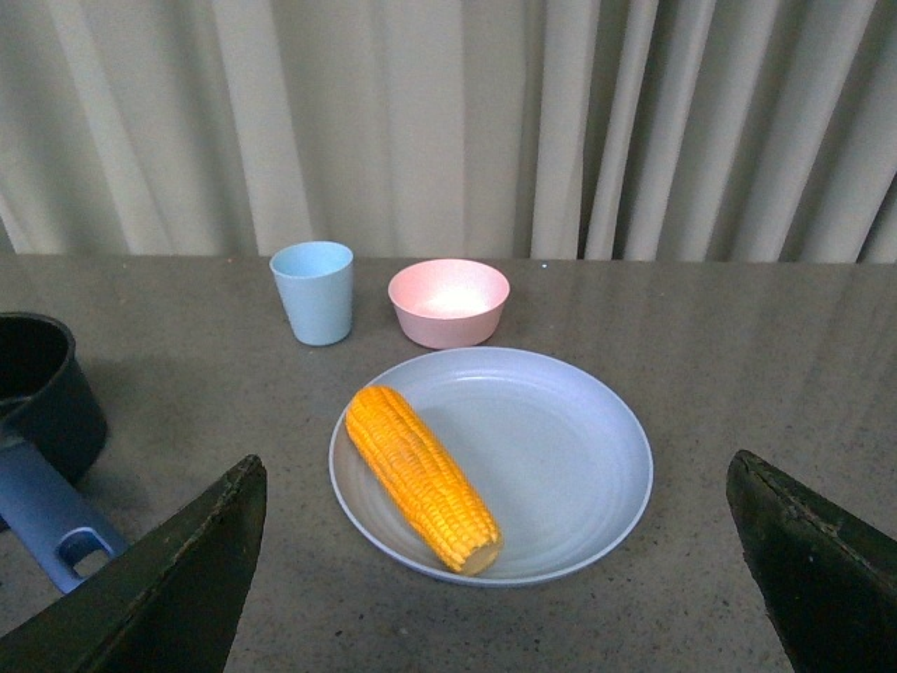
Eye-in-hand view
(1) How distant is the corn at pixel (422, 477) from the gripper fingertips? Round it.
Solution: around 0.25 metres
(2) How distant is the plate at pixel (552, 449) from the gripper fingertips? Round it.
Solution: around 0.34 metres
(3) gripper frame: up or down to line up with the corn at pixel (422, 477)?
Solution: down
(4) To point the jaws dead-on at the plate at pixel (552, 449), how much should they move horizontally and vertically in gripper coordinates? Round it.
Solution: right 0.07 metres, down 0.21 metres
